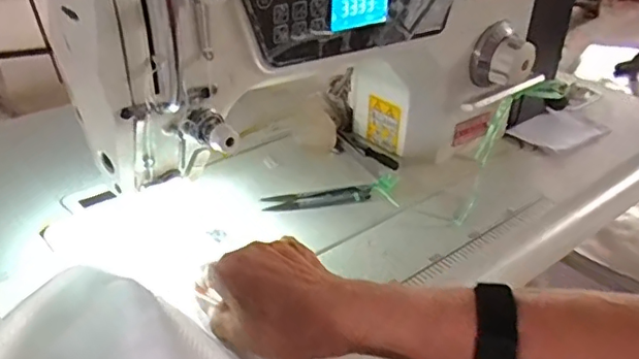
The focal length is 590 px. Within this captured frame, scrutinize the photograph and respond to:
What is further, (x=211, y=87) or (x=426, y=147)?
(x=426, y=147)

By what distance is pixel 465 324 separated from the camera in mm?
326

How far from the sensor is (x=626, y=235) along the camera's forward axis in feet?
2.557

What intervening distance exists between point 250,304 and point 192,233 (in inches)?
6.57

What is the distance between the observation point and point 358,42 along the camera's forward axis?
0.469 metres

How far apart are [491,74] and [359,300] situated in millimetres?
314

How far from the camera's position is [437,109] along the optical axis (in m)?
0.582

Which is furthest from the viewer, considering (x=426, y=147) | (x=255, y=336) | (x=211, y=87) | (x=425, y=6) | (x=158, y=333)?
(x=426, y=147)

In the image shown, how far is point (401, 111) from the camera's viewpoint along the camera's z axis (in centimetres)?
57.6

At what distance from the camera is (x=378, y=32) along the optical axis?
47.5 centimetres

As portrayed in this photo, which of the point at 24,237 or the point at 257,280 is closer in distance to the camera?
the point at 257,280

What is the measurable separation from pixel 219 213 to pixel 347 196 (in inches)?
4.65

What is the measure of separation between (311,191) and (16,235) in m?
0.261

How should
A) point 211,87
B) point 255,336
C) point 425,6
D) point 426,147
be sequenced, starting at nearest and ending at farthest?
point 255,336 < point 211,87 < point 425,6 < point 426,147

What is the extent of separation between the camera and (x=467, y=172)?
623mm

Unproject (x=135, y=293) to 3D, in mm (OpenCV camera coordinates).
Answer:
(-109, 67, 348)

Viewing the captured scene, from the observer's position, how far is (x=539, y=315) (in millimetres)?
323

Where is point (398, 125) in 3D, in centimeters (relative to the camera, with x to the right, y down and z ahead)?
(7.8, -5.3, 58.8)

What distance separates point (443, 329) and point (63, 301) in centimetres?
21.9

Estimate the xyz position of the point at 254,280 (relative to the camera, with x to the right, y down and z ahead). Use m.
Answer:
(-0.040, 0.062, 0.360)

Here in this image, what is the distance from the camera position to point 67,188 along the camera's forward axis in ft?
1.792

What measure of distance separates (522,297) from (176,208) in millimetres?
311

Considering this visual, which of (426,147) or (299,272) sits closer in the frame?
(299,272)
